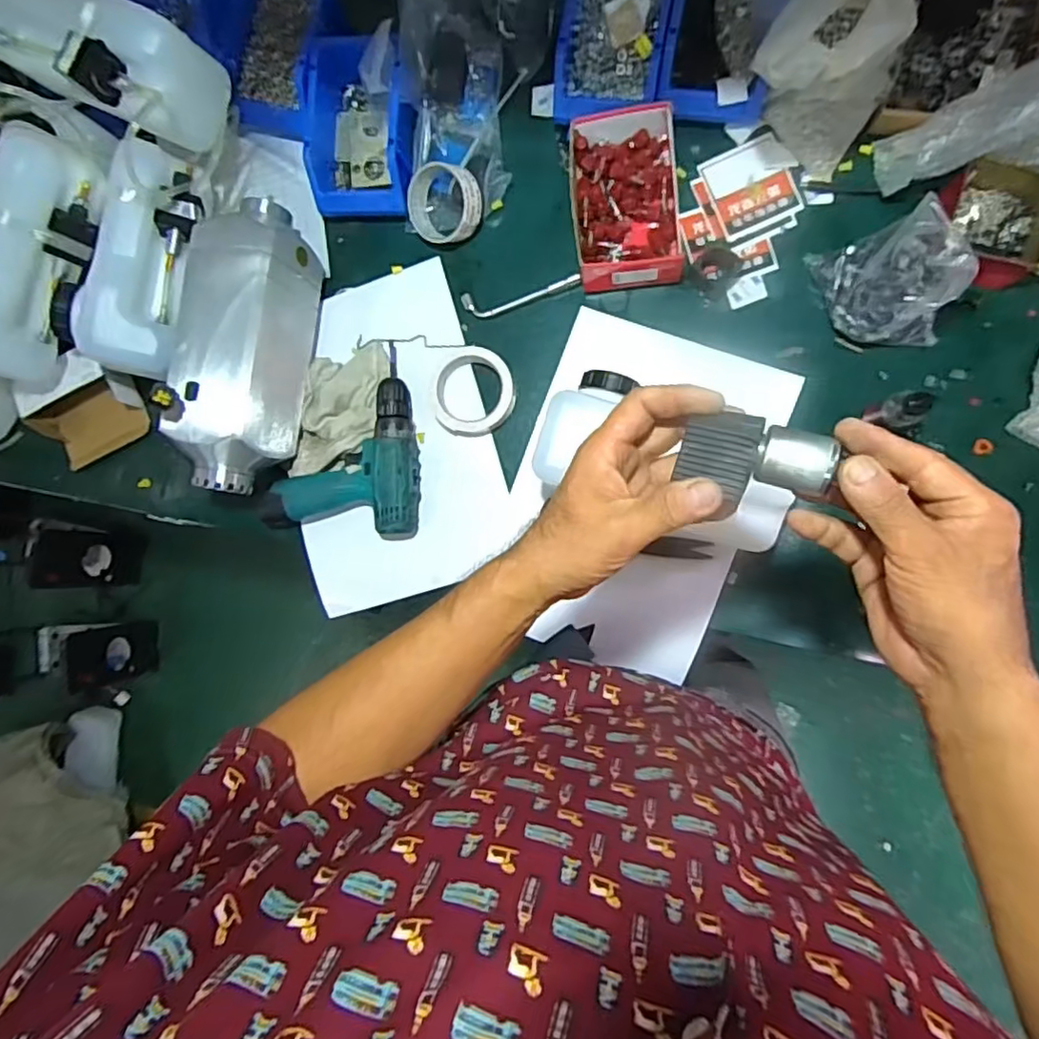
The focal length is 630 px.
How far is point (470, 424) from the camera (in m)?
0.730
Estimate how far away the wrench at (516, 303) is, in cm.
75.3
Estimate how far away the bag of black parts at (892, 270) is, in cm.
64.2
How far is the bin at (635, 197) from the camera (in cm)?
70.6
